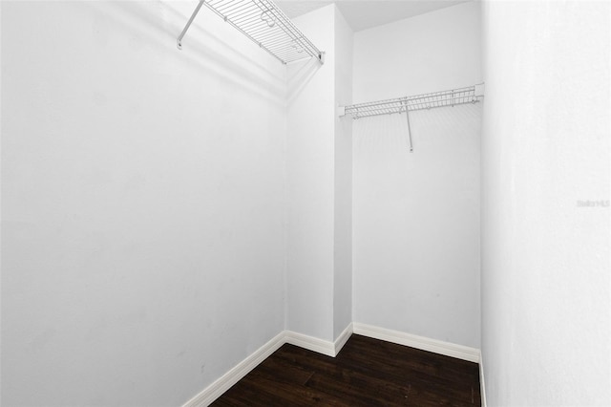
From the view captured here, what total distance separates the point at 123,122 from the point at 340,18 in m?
1.75

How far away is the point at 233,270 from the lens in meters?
1.85

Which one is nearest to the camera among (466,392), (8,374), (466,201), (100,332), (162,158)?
(8,374)

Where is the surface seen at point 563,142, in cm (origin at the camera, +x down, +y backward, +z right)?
(-6, -31, 27)

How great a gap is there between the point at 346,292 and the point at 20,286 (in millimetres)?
1942

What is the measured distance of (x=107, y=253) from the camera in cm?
119

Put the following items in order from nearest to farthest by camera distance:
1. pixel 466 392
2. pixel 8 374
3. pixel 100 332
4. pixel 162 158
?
pixel 8 374 < pixel 100 332 < pixel 162 158 < pixel 466 392

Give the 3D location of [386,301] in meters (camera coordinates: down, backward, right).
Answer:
(0.78, -2.37, 0.64)

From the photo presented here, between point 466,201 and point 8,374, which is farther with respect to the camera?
point 466,201

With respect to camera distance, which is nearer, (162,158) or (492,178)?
(492,178)

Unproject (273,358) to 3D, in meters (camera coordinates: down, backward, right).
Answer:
(1.10, -2.12, -0.23)

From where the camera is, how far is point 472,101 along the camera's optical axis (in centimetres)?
191

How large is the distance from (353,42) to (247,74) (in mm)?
1056

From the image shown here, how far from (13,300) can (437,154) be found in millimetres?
2349

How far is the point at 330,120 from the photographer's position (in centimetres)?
214

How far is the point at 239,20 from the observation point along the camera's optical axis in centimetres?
175

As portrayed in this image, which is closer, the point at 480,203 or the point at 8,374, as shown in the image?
the point at 8,374

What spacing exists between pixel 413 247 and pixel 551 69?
205 cm

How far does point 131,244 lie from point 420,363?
195 centimetres

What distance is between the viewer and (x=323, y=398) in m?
1.71

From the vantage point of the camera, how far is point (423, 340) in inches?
87.5

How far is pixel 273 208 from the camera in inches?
87.7

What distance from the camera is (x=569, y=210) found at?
29cm
